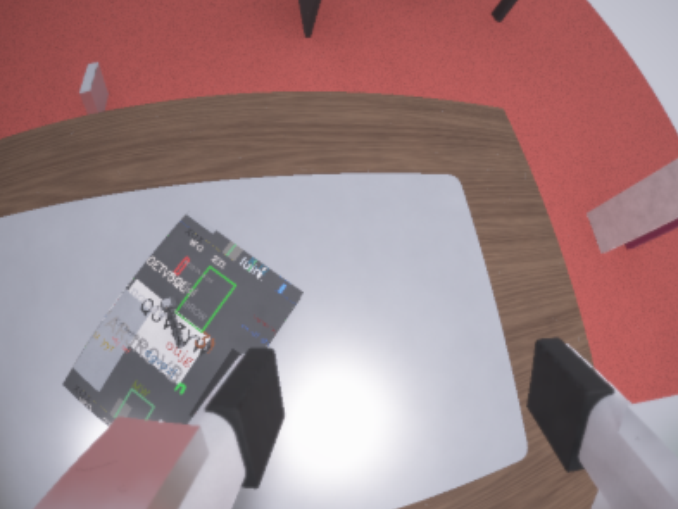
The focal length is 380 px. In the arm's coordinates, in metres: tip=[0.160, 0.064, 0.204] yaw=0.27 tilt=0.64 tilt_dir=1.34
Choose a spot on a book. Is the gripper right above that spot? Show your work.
Book: at (209, 325)
Where the gripper would land if lowered vertically: (308, 393)
Offset right in the picture ≈ -0.088 m
Offset up in the picture ≈ 0.056 m
Picture right, in the arm's axes = (cos(yaw), sin(yaw)) = (cos(0.27), sin(0.27)) = (0.964, 0.267)
Picture up, in the arm's axes = (-sin(yaw), cos(yaw)) = (-0.267, 0.964)
Move = offset right · picture right + offset up · picture up = -0.088 · (0.964, 0.267) + 0.056 · (-0.267, 0.964) = (-0.100, 0.030) m
Goal = tip + move = (0.160, 0.064) + (-0.100, 0.030) = (0.060, 0.094) m
Length of the move = √((-0.100)² + 0.030²) = 0.104 m
Lined up (within 0.02 m)? 0.104 ≥ 0.02, so no
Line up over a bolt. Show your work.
Bolt: at (173, 320)
Where the gripper would land if lowered vertically: (308, 393)
Offset right in the picture ≈ -0.119 m
Offset up in the picture ≈ 0.057 m
Picture right, in the arm's axes = (cos(yaw), sin(yaw)) = (cos(0.27), sin(0.27)) = (0.964, 0.267)
Picture up, in the arm's axes = (-sin(yaw), cos(yaw)) = (-0.267, 0.964)
Move = offset right · picture right + offset up · picture up = -0.119 · (0.964, 0.267) + 0.057 · (-0.267, 0.964) = (-0.130, 0.023) m
Goal = tip + move = (0.160, 0.064) + (-0.130, 0.023) = (0.030, 0.087) m
Length of the move = √((-0.130)² + 0.023²) = 0.132 m
Lined up before moving (within 0.02 m)? 0.132 ≥ 0.02, so no
